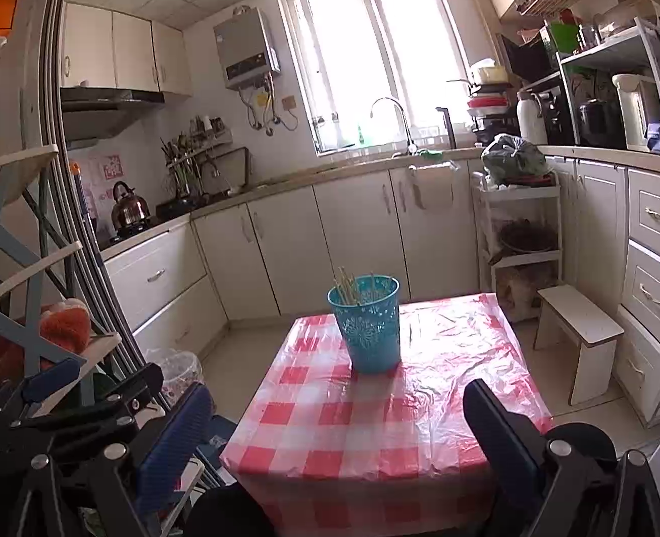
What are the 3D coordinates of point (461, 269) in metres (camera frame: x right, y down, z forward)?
(0.687, -0.006, 1.523)

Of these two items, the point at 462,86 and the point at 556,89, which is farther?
the point at 462,86

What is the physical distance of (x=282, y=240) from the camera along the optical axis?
5.351ft

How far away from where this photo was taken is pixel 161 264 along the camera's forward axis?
4.644ft

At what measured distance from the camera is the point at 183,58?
1.786 meters

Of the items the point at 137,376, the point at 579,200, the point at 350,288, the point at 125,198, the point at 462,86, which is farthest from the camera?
the point at 462,86

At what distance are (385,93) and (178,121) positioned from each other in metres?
1.528

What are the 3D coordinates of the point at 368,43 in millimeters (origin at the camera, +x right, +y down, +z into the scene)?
(252, -1570, 1725)

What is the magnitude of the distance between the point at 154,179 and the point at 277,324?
1.467 metres

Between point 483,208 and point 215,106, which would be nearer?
point 483,208

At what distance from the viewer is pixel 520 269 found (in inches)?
47.71

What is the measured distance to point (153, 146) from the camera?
1.975m

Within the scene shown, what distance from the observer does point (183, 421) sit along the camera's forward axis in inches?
3.43

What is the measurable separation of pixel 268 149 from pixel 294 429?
193.2 centimetres

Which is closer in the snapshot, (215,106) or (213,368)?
(213,368)

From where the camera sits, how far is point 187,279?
1596mm

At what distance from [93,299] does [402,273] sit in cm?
138.3

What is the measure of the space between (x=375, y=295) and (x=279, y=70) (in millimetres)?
1872

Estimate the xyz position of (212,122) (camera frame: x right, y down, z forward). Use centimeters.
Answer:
(-82.8, -105.1, 192.7)

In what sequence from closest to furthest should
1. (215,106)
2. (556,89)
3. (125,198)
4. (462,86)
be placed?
(556,89) < (125,198) < (462,86) < (215,106)

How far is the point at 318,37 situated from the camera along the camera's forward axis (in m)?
1.763

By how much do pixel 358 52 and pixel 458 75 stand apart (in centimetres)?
68.9

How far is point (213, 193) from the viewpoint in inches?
80.57
